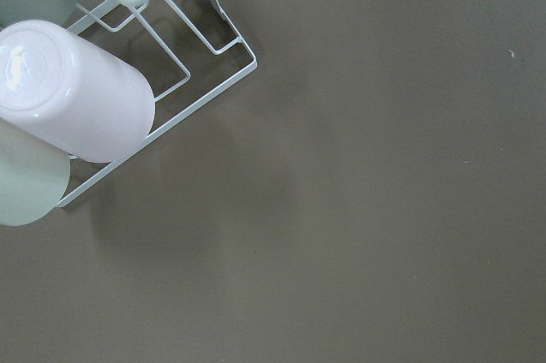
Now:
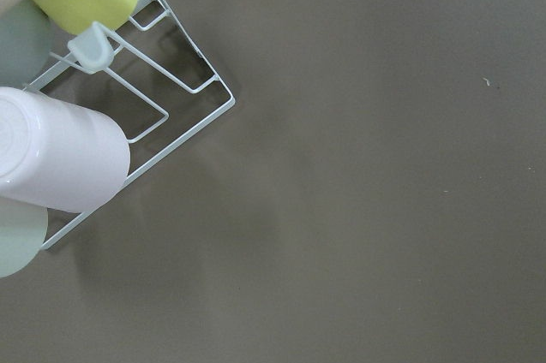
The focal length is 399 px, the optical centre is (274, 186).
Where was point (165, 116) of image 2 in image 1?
[187, 75]
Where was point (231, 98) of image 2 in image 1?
[253, 60]
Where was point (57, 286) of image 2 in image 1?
[73, 243]
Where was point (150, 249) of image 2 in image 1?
[167, 210]
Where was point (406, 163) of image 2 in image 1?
[428, 132]
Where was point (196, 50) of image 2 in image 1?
[220, 11]
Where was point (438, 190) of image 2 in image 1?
[458, 160]
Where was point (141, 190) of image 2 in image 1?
[159, 150]
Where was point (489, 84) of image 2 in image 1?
[513, 56]
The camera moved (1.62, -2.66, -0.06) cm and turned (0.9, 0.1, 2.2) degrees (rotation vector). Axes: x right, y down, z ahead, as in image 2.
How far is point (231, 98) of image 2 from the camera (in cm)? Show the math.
Match in image 1: (253, 60)
Lens distortion: small
Corrected for the turn = (253, 60) rotated by (-0.9, -0.1, -2.2) degrees = (248, 68)
Shift in y = 68 - 98 = -30 px
Pixels from centre = 68 - 186 = -118 px
Depth = (focal length · move down - pixels from centre · move ahead) / shift = (399 · (-2.66) - (-118) · (-0.06)) / (-30) = (-1061.34 - 7.08) / (-30) = -1068.42 / (-30) = 35.6 cm
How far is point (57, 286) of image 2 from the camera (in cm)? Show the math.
Match in image 1: (73, 243)
Lens distortion: small
Corrected for the turn = (73, 243) rotated by (-0.9, -0.1, -2.2) degrees = (74, 257)
Shift in y = 257 - 286 = -29 px
Pixels from centre = 257 - 186 = 71 px
Depth = (focal length · move down - pixels from centre · move ahead) / shift = (399 · (-2.66) - 71 · (-0.06)) / (-29) = (-1061.34 - (-4.26)) / (-29) = -1057.08 / (-29) = 36.5 cm
